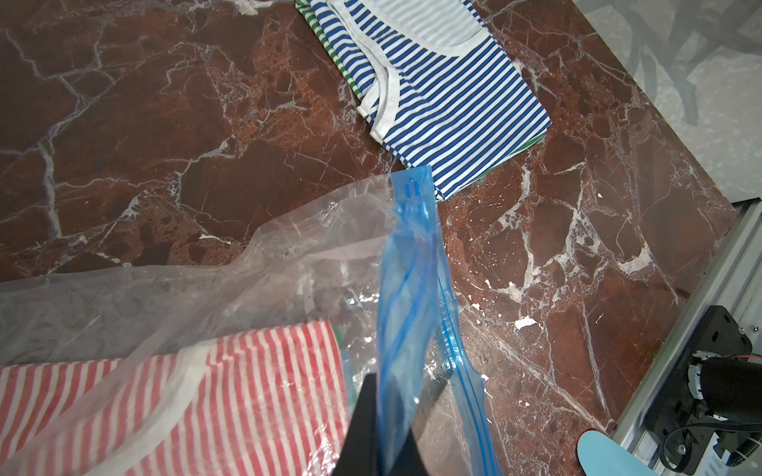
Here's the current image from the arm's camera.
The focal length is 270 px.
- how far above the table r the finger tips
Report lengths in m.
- 0.168 m.
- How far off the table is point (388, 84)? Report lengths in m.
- 0.027 m.
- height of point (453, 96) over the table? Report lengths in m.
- 0.020 m.
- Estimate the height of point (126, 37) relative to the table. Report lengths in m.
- 0.000 m.
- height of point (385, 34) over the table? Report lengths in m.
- 0.018 m.
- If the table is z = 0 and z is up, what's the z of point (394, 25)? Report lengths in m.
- 0.019 m.
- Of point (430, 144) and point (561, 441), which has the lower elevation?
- Point (561, 441).
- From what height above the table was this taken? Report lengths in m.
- 0.269 m.
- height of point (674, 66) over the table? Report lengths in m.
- 0.018 m.
